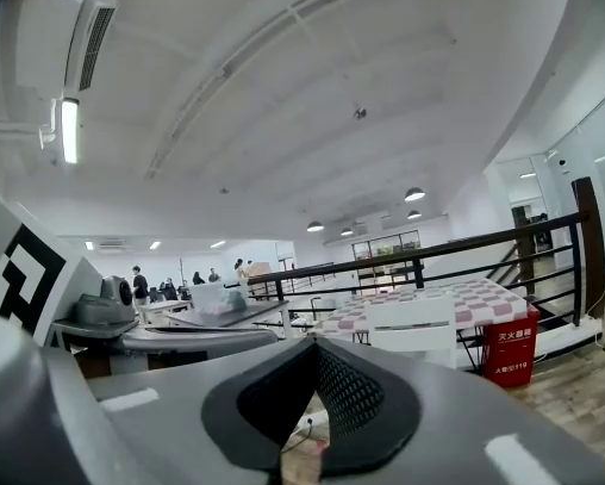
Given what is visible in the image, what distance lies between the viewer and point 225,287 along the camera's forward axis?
61.92 inches

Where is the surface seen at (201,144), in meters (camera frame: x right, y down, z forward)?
(-1.890, -1.815, 2.932)

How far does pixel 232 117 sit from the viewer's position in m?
2.54

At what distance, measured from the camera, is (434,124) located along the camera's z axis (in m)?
2.93

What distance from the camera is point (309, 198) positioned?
18.814 feet

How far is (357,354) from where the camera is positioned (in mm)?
80

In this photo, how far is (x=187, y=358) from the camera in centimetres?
7.0

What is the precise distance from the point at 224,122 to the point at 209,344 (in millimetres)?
3474

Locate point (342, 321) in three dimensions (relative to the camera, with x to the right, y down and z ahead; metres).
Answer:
(0.203, 0.407, 0.868)

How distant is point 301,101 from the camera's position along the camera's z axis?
2491 mm

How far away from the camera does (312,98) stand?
2446 millimetres

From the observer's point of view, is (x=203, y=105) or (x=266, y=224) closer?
(x=203, y=105)

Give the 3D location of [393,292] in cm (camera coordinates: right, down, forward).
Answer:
(67.0, 37.0, 120.4)

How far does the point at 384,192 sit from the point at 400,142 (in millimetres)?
2164

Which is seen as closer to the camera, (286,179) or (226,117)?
(226,117)

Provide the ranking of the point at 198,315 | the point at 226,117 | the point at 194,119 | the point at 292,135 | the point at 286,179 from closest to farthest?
the point at 198,315 < the point at 194,119 < the point at 226,117 < the point at 292,135 < the point at 286,179

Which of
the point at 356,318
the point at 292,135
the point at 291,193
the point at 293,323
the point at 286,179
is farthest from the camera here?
the point at 291,193

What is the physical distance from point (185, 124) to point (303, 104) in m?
1.85

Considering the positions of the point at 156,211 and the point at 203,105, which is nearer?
the point at 203,105

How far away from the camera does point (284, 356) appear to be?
8.2 centimetres

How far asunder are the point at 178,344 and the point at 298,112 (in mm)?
3464

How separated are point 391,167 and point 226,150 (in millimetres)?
4171

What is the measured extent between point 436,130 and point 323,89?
2.83m
